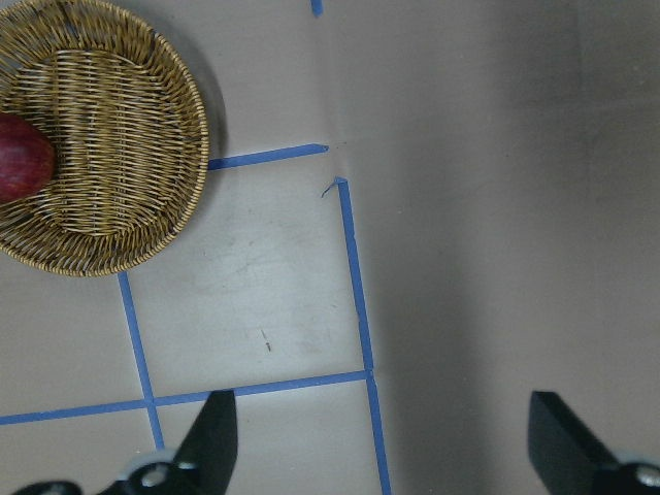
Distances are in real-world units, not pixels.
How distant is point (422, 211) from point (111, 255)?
0.30m

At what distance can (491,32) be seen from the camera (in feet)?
1.45

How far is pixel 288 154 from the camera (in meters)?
0.46

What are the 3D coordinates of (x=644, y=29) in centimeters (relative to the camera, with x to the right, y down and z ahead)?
(28.7, -20.3, 43.9)

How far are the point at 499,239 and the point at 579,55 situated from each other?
7.29 inches

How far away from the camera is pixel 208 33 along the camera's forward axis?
0.45m

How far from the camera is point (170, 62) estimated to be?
421 mm

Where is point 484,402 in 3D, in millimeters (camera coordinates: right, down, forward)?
(157, 159, 496)

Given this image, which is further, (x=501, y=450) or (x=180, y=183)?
(x=501, y=450)

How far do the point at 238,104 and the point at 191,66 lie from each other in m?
0.06

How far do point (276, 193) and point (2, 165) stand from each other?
234 millimetres

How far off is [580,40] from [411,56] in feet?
0.51

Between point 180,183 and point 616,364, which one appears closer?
point 180,183

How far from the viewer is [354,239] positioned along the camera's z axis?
475 mm

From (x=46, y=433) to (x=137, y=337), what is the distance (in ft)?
0.50

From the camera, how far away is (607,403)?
0.49m

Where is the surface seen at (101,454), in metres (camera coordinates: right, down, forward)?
(-0.250, 0.222, 0.516)

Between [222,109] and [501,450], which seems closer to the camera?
[222,109]

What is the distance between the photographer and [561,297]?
47.8 cm

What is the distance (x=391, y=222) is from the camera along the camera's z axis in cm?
47.1

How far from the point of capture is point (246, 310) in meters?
0.49
